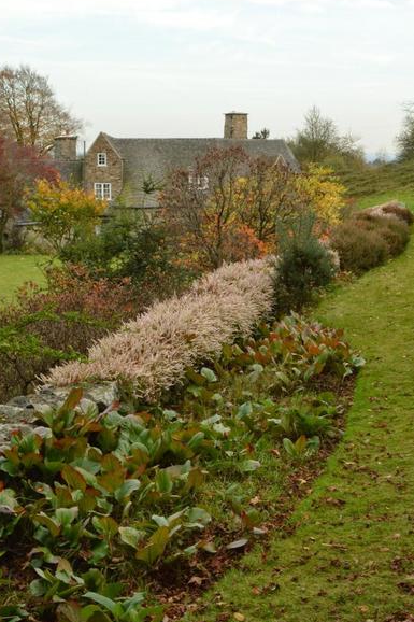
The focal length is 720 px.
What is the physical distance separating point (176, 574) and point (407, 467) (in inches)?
91.7

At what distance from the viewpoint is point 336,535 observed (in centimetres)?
480

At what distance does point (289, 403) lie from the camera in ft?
24.1

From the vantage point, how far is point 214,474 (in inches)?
224

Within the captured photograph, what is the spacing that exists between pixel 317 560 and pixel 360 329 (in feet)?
21.8

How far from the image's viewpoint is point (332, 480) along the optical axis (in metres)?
5.72

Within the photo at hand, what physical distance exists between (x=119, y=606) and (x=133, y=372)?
2975 millimetres

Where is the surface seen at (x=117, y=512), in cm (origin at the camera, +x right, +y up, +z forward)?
(-60, -137, 486)

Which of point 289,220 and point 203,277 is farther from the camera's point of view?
point 289,220

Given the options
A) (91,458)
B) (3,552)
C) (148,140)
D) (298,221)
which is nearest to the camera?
(3,552)

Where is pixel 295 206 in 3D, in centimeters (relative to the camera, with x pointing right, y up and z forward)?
(198, 235, 1620)

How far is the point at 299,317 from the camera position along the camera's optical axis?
34.6 ft

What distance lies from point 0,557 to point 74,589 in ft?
2.10

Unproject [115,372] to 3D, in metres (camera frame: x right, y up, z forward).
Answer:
(-0.84, -0.57, 6.60)

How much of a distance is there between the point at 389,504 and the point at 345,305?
762 centimetres

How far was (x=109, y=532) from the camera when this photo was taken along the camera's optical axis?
444 centimetres

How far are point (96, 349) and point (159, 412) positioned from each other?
93cm

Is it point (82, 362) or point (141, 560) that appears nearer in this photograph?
point (141, 560)

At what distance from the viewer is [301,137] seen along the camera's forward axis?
49.2 metres

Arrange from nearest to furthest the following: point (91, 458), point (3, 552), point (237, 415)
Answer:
1. point (3, 552)
2. point (91, 458)
3. point (237, 415)

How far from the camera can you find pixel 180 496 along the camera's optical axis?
506 cm

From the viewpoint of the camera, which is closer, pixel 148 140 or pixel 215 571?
pixel 215 571

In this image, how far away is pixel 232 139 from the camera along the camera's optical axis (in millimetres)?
44630
